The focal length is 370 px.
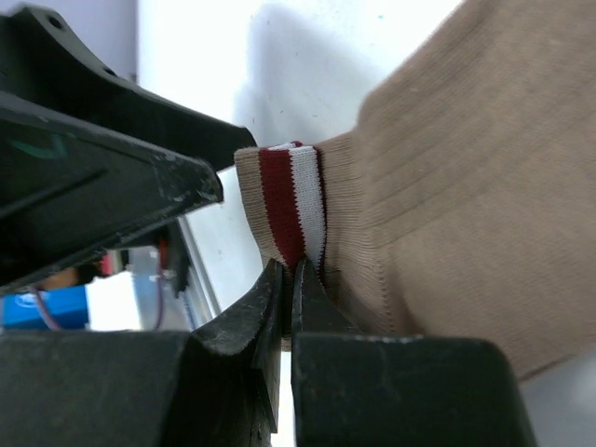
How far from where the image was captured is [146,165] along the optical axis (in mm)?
114

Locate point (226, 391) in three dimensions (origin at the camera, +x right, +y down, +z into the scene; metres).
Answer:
(-0.011, 0.024, 0.051)

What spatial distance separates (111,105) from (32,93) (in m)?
0.03

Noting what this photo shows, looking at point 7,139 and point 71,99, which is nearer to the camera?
point 7,139

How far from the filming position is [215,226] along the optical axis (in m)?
0.29

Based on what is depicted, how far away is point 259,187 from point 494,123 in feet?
0.26

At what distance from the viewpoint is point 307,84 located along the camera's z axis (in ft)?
0.50

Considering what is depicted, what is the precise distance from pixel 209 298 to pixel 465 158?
273mm

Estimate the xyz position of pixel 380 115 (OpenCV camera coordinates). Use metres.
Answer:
(0.022, -0.032, 0.109)

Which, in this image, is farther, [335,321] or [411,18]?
[411,18]

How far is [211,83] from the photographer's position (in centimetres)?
25.7

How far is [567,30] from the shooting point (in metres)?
0.07

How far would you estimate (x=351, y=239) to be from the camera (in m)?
0.13

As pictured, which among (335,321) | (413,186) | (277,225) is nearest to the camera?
(335,321)

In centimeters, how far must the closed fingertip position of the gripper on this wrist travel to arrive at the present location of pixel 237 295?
12.2

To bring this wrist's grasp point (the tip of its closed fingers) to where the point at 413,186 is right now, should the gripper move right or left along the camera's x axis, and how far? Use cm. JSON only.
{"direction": "right", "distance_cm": 3.6}

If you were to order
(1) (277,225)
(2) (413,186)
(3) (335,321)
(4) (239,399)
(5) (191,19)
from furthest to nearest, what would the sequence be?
(5) (191,19) → (1) (277,225) → (2) (413,186) → (3) (335,321) → (4) (239,399)

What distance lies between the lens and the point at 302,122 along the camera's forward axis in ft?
0.53

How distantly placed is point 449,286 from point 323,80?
92 mm

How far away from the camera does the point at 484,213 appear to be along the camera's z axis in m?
0.09

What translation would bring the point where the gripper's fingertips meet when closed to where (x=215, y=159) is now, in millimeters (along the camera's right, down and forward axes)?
(-38, -48, 26)

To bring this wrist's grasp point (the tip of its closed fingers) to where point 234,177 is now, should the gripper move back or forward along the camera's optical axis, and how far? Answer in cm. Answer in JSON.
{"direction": "forward", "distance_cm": 8.8}

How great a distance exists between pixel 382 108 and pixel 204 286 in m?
0.26

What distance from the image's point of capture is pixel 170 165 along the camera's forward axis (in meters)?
0.12

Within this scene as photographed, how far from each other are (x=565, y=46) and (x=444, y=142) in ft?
0.10

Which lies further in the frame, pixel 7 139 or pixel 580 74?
pixel 7 139

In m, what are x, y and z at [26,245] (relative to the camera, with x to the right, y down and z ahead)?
(-0.096, 0.008, 0.125)
